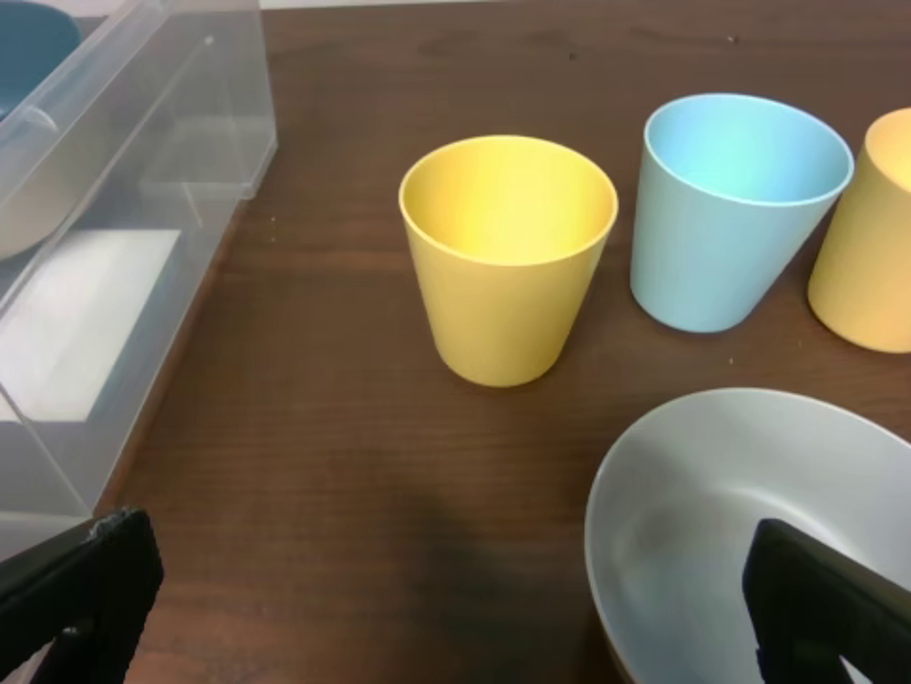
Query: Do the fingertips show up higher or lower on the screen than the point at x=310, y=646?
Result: Higher
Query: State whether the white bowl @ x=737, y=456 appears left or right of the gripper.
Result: Right
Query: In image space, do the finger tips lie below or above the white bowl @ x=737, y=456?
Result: Below
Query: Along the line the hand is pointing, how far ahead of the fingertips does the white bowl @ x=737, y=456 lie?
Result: 10.9 centimeters
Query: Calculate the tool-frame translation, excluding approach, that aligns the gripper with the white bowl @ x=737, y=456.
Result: 10.4 centimeters right and 5.7 centimeters down
